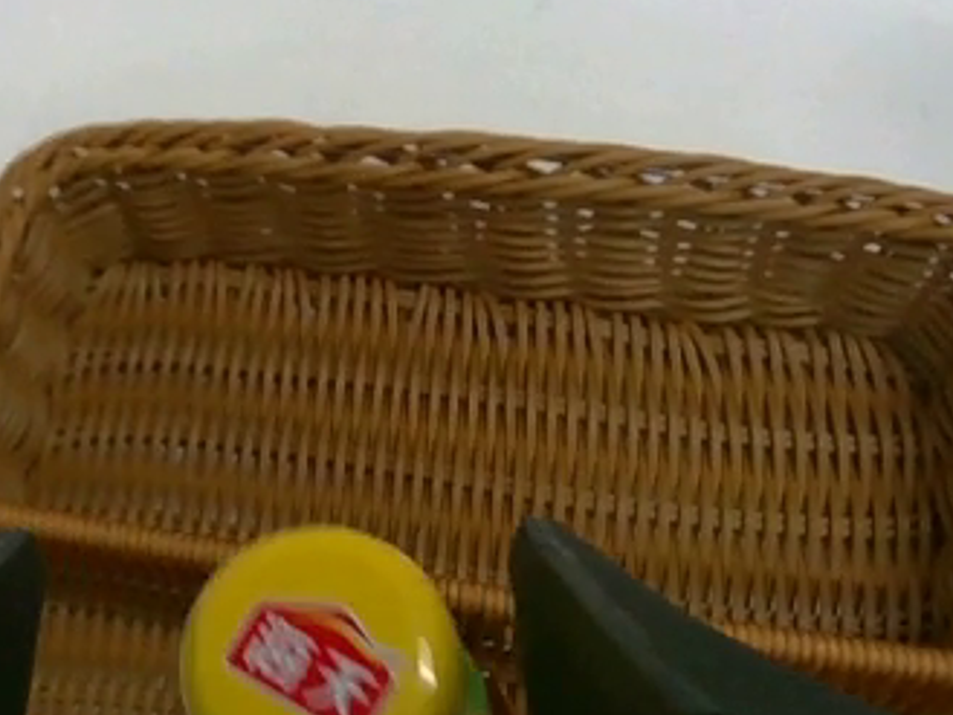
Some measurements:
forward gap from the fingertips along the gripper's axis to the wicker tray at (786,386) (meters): 0.137
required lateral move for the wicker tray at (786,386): right
